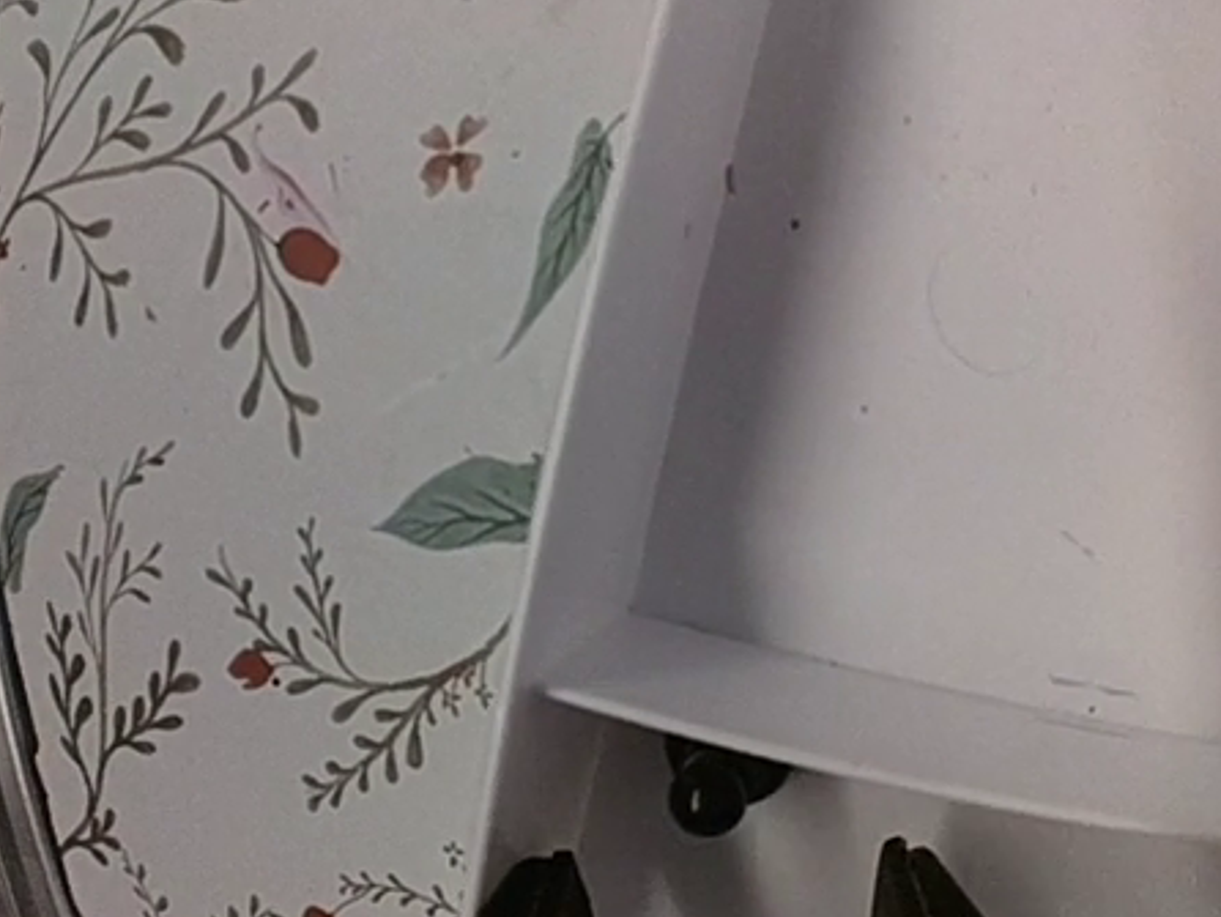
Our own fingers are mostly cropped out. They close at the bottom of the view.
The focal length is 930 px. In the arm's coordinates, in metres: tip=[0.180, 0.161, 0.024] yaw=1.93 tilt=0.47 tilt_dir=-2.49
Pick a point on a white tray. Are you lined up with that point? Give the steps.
White tray: pixel (1074, 401)
Going straight down, the gripper lands at: (739, 837)
Gap right in the image ~ 0.041 m
Gap up in the image ~ 0.053 m
Image right, in the arm's axes = (cos(yaw), sin(yaw)) = (cos(1.93), sin(1.93)) = (-0.352, 0.936)
Image up, in the arm's axes = (-sin(yaw), cos(yaw)) = (-0.936, -0.352)
Move = gap right * image right + gap up * image up = 0.041 * (-0.352, 0.936) + 0.053 * (-0.936, -0.352) = (-0.064, 0.020) m
Goal = tip + move = (0.180, 0.161) + (-0.064, 0.020) = (0.116, 0.181) m
Length of the move = sqrt((-0.064)**2 + 0.020**2) = 0.067 m
Lined up (within 0.02 m)? 0.067 >= 0.02, so no
